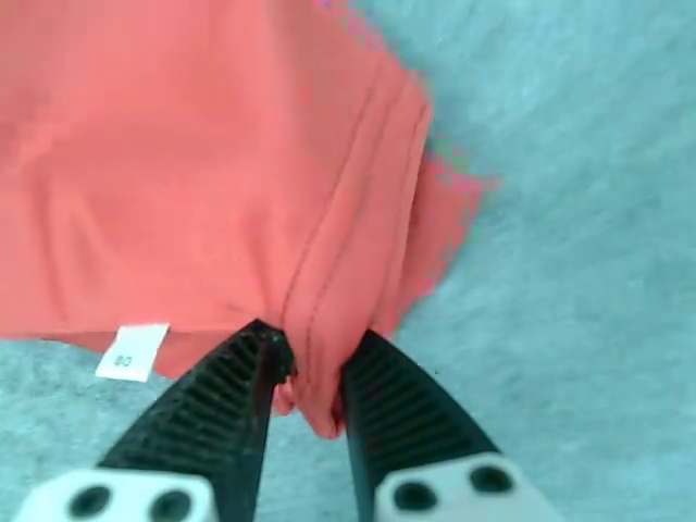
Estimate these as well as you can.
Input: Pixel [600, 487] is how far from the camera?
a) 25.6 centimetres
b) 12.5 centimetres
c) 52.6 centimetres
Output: a
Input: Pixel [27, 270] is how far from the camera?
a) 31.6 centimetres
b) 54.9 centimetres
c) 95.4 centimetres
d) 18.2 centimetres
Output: d
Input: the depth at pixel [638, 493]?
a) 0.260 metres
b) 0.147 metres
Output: a
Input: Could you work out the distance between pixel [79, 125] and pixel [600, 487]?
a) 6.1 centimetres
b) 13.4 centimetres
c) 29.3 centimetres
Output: c
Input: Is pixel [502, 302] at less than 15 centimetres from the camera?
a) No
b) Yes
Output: a
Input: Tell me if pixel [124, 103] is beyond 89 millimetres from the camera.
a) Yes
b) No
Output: a
